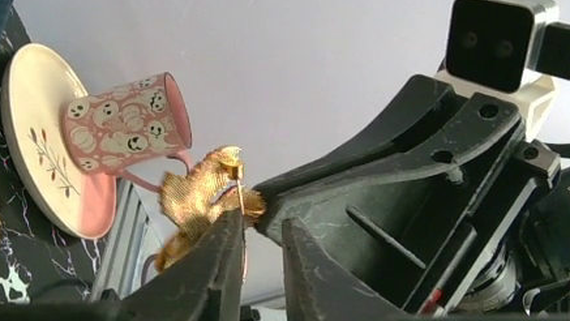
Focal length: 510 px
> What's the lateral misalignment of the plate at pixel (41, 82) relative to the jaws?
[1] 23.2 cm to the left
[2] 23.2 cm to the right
[1] 23.2 cm to the left
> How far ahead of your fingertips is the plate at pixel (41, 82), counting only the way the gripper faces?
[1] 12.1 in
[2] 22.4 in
[1] 12.1 in
